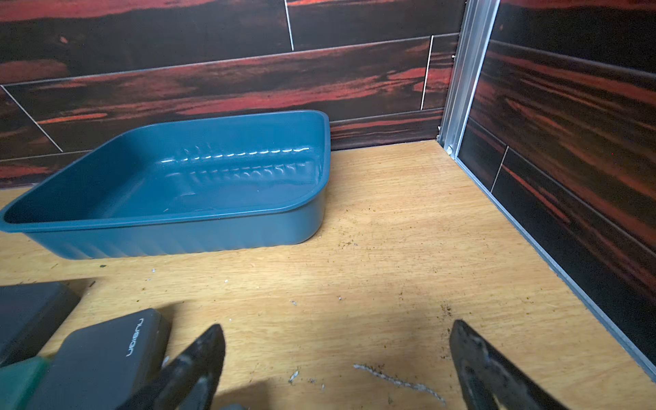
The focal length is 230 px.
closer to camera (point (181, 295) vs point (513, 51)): point (181, 295)
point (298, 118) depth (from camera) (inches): 15.6
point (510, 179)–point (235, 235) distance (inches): 15.0
